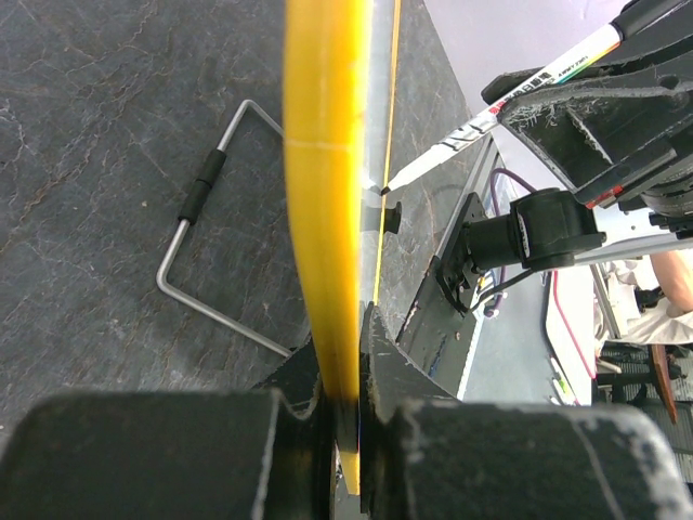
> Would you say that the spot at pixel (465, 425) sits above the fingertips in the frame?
no
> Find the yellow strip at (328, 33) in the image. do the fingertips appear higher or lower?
lower
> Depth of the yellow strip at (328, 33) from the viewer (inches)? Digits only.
2.2
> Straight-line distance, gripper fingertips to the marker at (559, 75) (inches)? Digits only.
5.9
